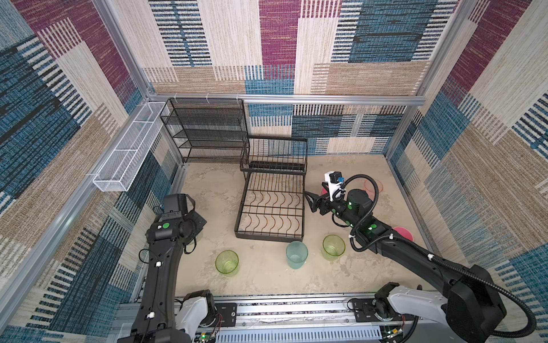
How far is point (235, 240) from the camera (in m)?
0.909
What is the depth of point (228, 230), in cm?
96.1
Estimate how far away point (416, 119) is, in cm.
102.1
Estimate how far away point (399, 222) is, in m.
0.981
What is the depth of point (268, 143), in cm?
117.8
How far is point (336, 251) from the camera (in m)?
0.886
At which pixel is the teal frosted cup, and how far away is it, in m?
(297, 253), 0.862 m
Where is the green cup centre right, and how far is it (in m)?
(334, 245), 0.897 m
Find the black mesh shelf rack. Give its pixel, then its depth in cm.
(205, 130), 112.8 cm
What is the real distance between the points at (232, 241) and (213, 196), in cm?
26.2
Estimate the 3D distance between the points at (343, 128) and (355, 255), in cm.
63.8
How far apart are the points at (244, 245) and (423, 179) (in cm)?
85.3
